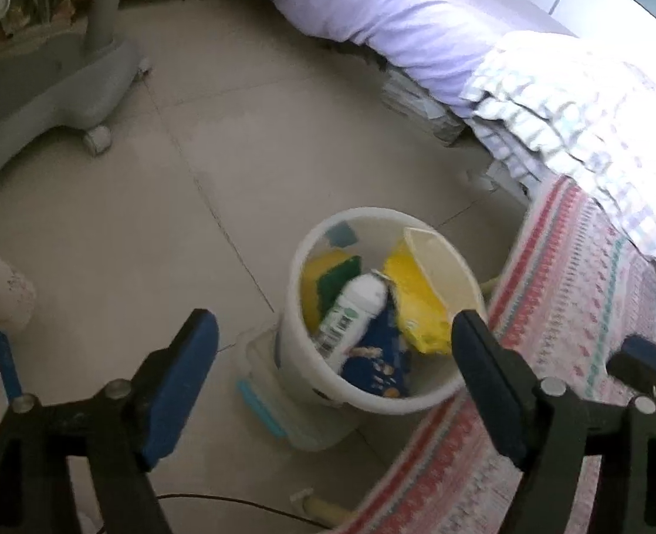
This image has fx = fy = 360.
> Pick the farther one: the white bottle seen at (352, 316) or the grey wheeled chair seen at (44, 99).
the grey wheeled chair
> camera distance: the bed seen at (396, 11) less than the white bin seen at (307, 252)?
no
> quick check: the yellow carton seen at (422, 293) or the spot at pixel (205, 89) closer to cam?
the yellow carton seen at (422, 293)
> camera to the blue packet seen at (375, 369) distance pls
about 32.6 cm
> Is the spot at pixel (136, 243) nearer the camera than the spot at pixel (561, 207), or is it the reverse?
the spot at pixel (561, 207)
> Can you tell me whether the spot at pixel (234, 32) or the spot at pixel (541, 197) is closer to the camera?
the spot at pixel (541, 197)
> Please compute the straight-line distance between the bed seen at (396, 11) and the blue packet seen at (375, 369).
about 73.0 cm
